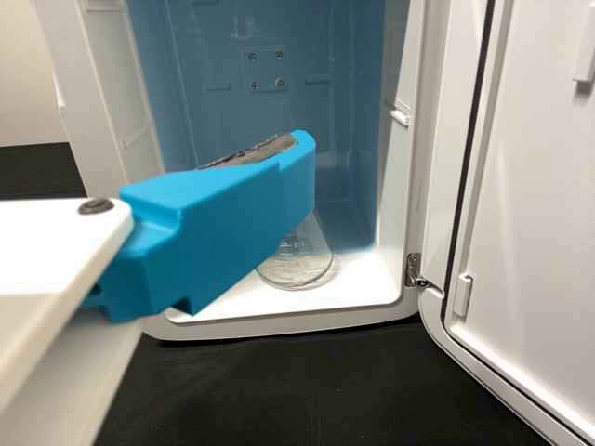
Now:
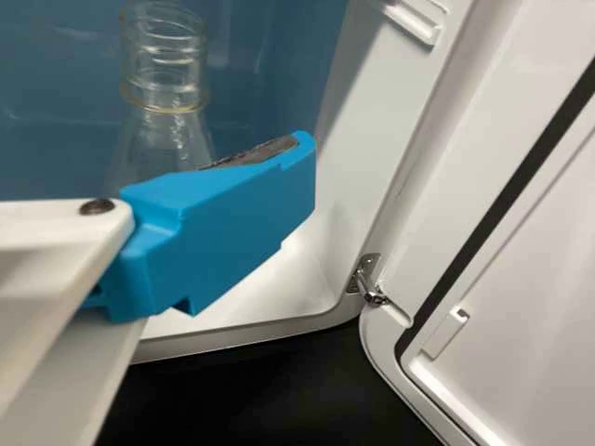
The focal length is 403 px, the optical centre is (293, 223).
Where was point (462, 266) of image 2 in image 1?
[456, 243]
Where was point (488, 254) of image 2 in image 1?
[466, 231]
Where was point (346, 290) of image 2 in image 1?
[404, 283]
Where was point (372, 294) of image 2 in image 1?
[417, 279]
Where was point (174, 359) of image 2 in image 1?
[297, 333]
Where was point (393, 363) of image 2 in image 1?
[443, 332]
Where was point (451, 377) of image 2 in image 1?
[476, 329]
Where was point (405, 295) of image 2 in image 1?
[435, 274]
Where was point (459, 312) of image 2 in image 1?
[466, 276]
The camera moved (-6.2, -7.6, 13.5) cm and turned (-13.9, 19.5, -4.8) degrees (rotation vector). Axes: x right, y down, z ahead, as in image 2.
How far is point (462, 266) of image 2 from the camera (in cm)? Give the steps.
Same point in image 1: (456, 243)
Lens distortion: small
Corrected for the turn = (456, 243) rotated by (13.9, -19.5, 4.8) degrees = (313, 153)
Shift in x = 313 - 462 = -149 px
Pixels from centre = 313 - 293 = 20 px
Depth = (focal length × move right - pixels from centre × move ahead) / shift = (403 × (-6.2) - 20 × 13.5) / (-149) = (-2498.6 - 270) / (-149) = -2768.6 / (-149) = 18.6 cm
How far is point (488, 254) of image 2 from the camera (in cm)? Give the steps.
Same point in image 1: (466, 231)
Lens distortion: small
Corrected for the turn = (466, 231) rotated by (13.9, -19.5, 4.8) degrees = (324, 142)
Shift in x = 324 - 488 = -164 px
Pixels from centre = 324 - 293 = 31 px
Depth = (focal length × move right - pixels from centre × move ahead) / shift = (403 × (-6.2) - 31 × 13.5) / (-164) = (-2498.6 - 418.5) / (-164) = -2917.1 / (-164) = 17.8 cm
